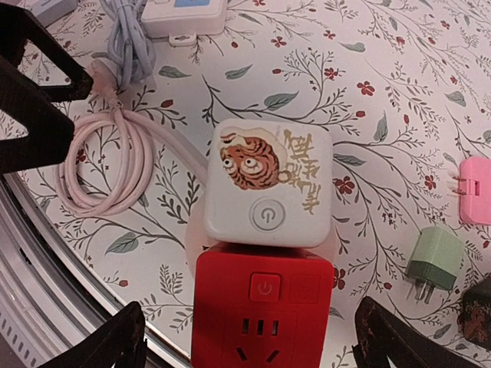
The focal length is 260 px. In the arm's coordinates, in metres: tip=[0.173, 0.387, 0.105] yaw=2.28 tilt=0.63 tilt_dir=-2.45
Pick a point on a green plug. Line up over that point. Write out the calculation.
Green plug: at (435, 261)
Spot straight below the gripper: (249, 312)
Gap right in the image ~ 0.146 m
Gap up in the image ~ 0.003 m
Image right, in the arm's axes = (cos(yaw), sin(yaw)) = (cos(2.28), sin(2.28)) = (-0.651, 0.759)
Image up, in the arm's axes = (-sin(yaw), cos(yaw)) = (-0.759, -0.651)
Move = gap right * image right + gap up * image up = 0.146 * (-0.651, 0.759) + 0.003 * (-0.759, -0.651) = (-0.097, 0.109) m
Goal = tip + move = (0.173, 0.387) + (-0.097, 0.109) = (0.076, 0.496) m
Length of the move = sqrt((-0.097)**2 + 0.109**2) = 0.146 m
Lined up already (within 0.02 m)? 0.146 >= 0.02, so no
